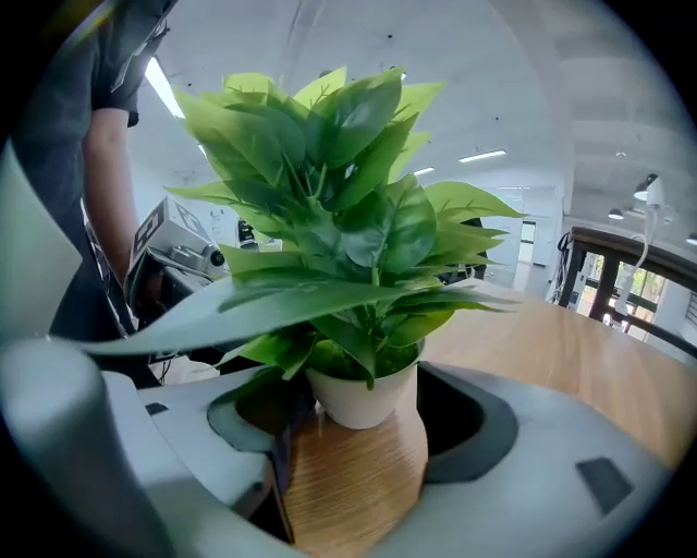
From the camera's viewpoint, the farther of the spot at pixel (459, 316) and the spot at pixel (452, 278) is the spot at pixel (452, 278).
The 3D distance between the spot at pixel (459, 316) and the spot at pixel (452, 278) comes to 171.8 cm.
